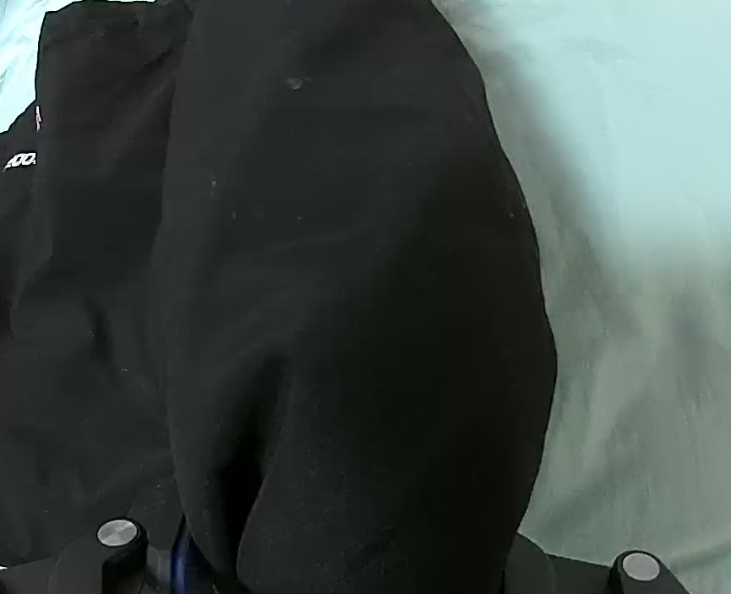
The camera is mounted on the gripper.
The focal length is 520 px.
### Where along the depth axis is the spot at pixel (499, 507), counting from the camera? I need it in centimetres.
6.9

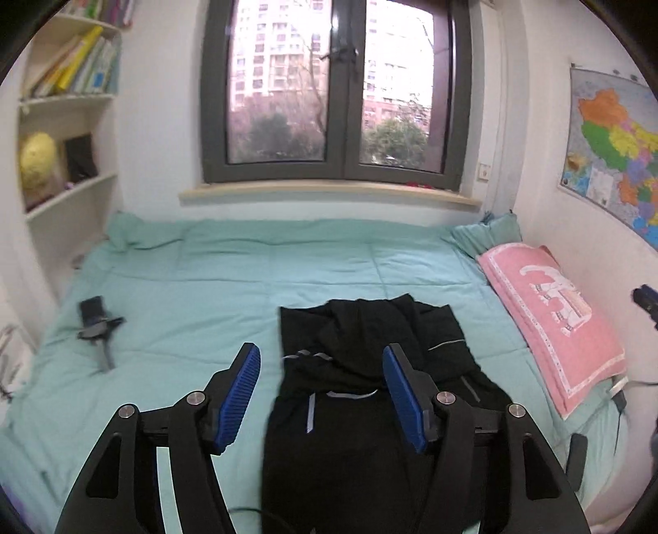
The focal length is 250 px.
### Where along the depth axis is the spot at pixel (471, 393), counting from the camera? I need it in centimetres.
46.1

